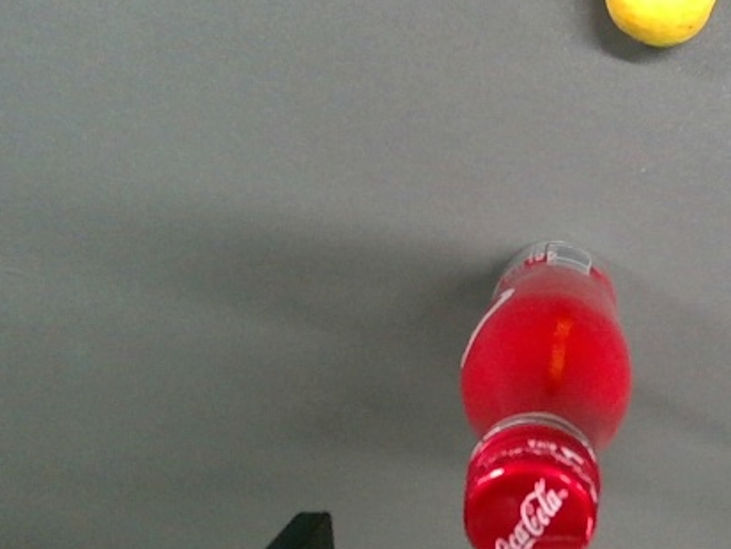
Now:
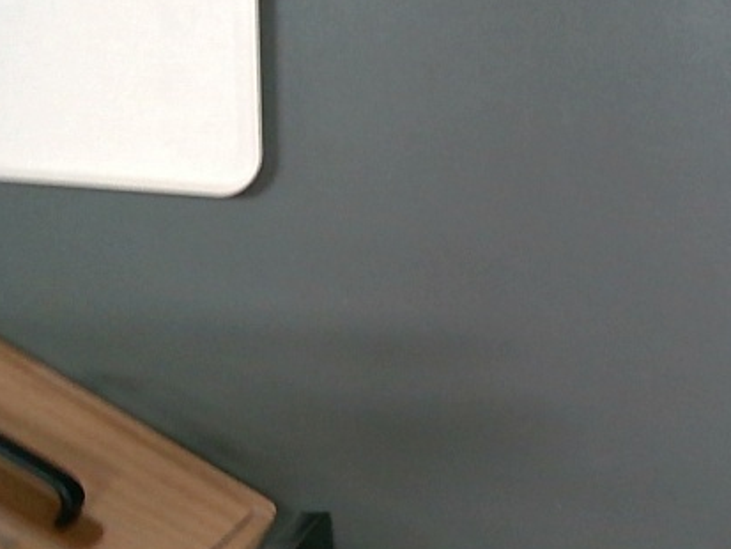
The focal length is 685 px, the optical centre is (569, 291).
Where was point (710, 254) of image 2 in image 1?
[389, 376]
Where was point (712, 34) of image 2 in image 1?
[413, 11]
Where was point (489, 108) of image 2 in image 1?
[13, 78]
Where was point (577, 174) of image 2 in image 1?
[170, 215]
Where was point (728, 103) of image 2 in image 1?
[433, 134]
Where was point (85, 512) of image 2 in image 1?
out of view
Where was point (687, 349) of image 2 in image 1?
[344, 519]
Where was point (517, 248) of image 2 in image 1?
[64, 324]
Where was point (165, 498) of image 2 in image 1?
out of view
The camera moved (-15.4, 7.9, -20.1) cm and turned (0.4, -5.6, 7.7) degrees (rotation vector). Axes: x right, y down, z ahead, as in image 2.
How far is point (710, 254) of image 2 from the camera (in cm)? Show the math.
In image 1: (389, 376)
Lens distortion: small
Without the rotation = (389, 376) rotated by (-0.4, 5.6, -7.7) degrees = (472, 398)
Shift in x = 472 - 710 = -238 px
Pixels from centre = 472 - 569 = -97 px
Depth = (focal length · move right - pixels from centre · move ahead) / shift = (685 · (-15.4) - (-97) · (-20.1)) / (-238) = (-10549 - 1949.7) / (-238) = -12498.7 / (-238) = 52.5 cm
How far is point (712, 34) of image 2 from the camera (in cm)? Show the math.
In image 1: (413, 11)
Lens distortion: small
Without the rotation = (413, 11) rotated by (-0.4, 5.6, -7.7) degrees = (448, 40)
Shift in x = 448 - 712 = -264 px
Pixels from centre = 448 - 569 = -121 px
Depth = (focal length · move right - pixels from centre · move ahead) / shift = (685 · (-15.4) - (-121) · (-20.1)) / (-264) = (-10549 - 2432.1) / (-264) = -12981.1 / (-264) = 49.2 cm
